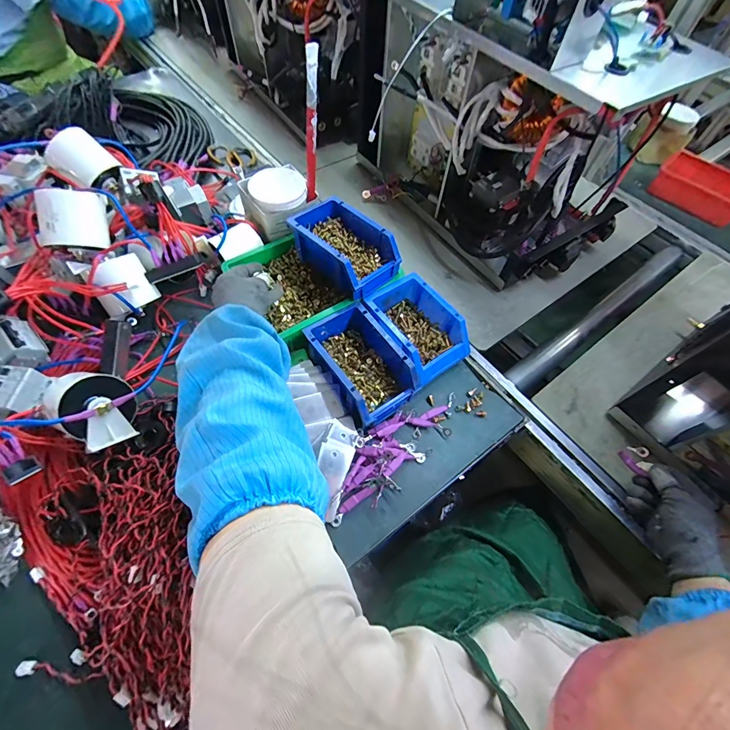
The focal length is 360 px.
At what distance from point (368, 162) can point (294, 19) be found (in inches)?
13.33

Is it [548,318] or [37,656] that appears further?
[548,318]

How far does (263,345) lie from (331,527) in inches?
9.40

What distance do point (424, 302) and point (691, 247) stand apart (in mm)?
683

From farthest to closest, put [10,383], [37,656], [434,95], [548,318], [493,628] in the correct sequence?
1. [548,318]
2. [434,95]
3. [10,383]
4. [37,656]
5. [493,628]

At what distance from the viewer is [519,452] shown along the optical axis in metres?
0.599

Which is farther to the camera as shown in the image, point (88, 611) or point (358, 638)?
point (88, 611)

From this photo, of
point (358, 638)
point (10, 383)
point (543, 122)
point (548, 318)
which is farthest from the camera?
point (548, 318)

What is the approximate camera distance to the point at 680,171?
796 millimetres

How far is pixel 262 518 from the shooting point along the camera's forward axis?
0.231 meters

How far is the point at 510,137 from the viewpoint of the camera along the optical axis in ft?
1.901

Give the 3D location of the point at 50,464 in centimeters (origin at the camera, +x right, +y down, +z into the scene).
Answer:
(-40.0, 12.6, 45.7)

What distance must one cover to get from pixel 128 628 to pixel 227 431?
22.8 centimetres

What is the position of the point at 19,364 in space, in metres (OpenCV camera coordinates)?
(-0.450, 0.000, 0.467)

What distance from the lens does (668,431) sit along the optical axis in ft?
2.000

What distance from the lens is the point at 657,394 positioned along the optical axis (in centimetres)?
51.5

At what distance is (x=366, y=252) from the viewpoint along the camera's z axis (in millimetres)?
572

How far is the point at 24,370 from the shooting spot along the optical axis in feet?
1.473

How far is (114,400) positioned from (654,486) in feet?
2.297

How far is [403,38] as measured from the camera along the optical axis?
0.608m

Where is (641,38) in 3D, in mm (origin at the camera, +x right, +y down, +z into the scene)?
(373, -440, 483)

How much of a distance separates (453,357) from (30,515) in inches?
22.64
